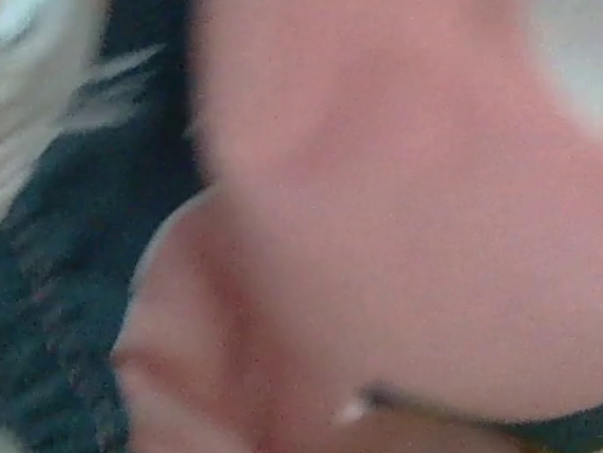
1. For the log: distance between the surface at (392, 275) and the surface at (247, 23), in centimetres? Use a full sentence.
The distance separating the surface at (392, 275) and the surface at (247, 23) is roughly 2.9 cm.
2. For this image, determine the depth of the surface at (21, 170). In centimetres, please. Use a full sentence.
The surface at (21, 170) is at a depth of 6.3 cm.
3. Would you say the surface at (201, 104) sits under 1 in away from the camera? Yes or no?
No
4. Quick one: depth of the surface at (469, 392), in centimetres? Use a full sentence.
Relative to the camera, the surface at (469, 392) sits at a depth of 7.4 cm.
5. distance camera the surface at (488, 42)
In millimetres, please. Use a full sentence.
The camera sees the surface at (488, 42) at a depth of 76 mm.
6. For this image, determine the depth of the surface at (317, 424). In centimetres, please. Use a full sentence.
From where the picture was taken, the surface at (317, 424) is about 7.3 cm away.
